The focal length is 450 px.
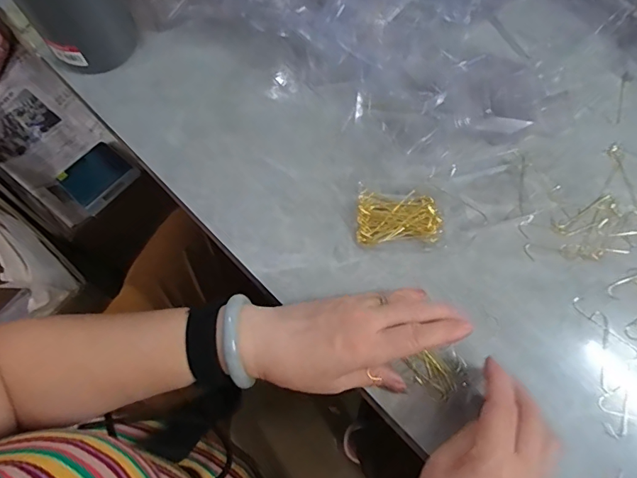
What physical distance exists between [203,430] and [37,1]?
17.06 inches

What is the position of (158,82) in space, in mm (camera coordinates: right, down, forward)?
(-155, -152, 439)

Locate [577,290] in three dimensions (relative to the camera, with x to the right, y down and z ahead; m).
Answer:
(0.216, 0.043, 0.378)

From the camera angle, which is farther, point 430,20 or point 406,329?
point 430,20

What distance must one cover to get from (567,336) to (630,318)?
0.055m

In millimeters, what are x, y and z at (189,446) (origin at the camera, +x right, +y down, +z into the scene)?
(-122, 196, 428)

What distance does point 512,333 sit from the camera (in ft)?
1.202

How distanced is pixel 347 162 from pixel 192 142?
14.4cm

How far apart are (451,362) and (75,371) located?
0.913 ft

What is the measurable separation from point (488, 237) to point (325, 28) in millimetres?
245

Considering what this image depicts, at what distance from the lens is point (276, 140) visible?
42.3 centimetres

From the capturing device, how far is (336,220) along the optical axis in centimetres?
39.5

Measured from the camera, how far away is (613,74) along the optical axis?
0.450 m

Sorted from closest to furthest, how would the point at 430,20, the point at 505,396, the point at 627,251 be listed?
1. the point at 505,396
2. the point at 627,251
3. the point at 430,20

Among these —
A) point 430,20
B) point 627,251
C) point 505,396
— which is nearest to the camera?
point 505,396

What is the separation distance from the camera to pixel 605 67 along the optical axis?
1.485 feet

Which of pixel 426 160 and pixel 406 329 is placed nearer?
pixel 406 329

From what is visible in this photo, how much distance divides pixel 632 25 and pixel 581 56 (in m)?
0.061

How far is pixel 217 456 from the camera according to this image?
42.9 centimetres

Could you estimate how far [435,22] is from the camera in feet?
1.436

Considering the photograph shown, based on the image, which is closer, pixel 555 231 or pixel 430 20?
pixel 555 231

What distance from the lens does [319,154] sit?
0.415m

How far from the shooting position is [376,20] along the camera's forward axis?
0.420m
